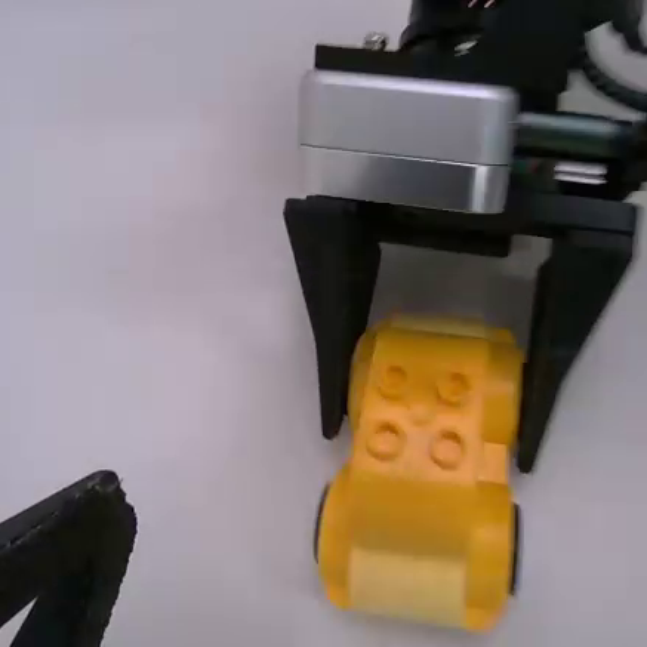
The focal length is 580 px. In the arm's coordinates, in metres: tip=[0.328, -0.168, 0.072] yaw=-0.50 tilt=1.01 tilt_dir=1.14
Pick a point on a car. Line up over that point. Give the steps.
Car: pixel (433, 447)
Going straight down, the gripper lands at: (434, 562)
Gap right in the picture: about 0.002 m
Gap up in the picture: about 0.028 m
Picture right, in the arm's axes = (cos(yaw), sin(yaw)) = (cos(-0.50), sin(-0.50)) = (0.878, -0.479)
Picture up, in the arm's axes = (-sin(yaw), cos(yaw)) = (0.479, 0.878)
Move = gap right * picture right + gap up * picture up = 0.002 * (0.878, -0.479) + 0.028 * (0.479, 0.878) = (0.015, 0.024) m
New position = tip + move = (0.328, -0.168) + (0.015, 0.024) = (0.343, -0.144) m
Length of the move = sqrt(0.015^2 + 0.024^2) = 0.028 m
Already lined up (within 0.02 m)? 0.028 >= 0.02, so no
